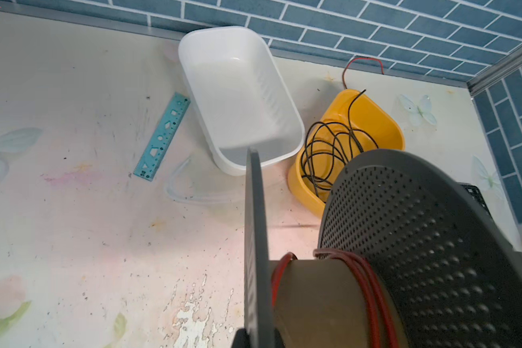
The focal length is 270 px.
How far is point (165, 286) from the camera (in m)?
0.388
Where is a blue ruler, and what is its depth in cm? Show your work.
Position in the image: (165, 130)
Edge pixels: (142, 177), (183, 95)
Size in pixels = √((183 − 142)² + (177 − 95)²) = 92 px
Physical size ≈ 15.6 cm
Depth = focal length × physical size ÷ size in pixels = 270 × 15.6 ÷ 92 = 45.8 cm
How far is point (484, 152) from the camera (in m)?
0.696
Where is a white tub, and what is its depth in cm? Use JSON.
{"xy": [245, 110], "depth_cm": 51.2}
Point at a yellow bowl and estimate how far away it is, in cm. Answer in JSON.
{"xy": [371, 119], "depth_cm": 54.7}
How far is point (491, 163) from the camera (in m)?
0.691
